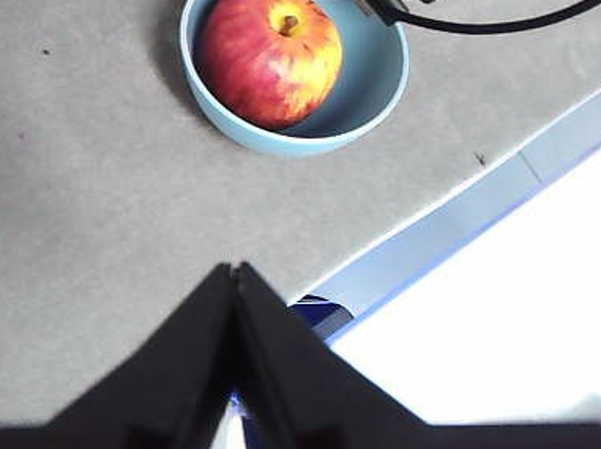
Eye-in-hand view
- Is the blue bowl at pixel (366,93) positioned less than 5 in from the arm's fingertips? True or false?
- False.
- The apple closer than 7 in to the fingertips? True or false?
- False.
